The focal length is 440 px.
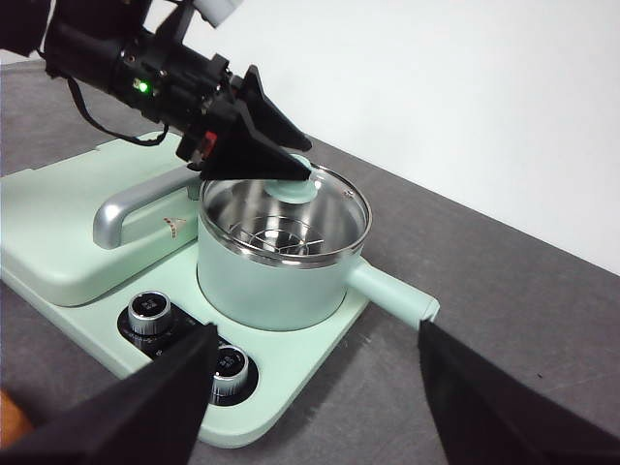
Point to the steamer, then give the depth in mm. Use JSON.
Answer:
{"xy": [272, 281], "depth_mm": 355}

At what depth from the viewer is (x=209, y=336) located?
4.47 inches

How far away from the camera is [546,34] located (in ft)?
1.995

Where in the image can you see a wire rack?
(276, 237)

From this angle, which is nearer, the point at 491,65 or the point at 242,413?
the point at 242,413

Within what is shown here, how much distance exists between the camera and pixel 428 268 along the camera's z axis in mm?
601

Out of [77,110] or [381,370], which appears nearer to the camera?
[381,370]

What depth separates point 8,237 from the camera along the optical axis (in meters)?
0.381

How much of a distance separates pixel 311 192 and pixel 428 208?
39.1 centimetres

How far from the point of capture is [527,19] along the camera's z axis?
2.008ft

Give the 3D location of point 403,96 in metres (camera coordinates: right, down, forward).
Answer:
(0.146, -0.230, 0.746)

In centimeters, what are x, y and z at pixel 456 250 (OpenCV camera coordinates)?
(20.5, 2.9, 64.7)

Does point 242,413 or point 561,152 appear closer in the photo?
point 242,413

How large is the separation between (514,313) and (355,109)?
17.54 inches

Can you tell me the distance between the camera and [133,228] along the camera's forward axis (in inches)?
15.84

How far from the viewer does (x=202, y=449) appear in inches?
14.05

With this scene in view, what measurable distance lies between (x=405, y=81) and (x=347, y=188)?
0.392 m

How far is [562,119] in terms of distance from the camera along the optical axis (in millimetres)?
641

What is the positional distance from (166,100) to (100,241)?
5.82 inches
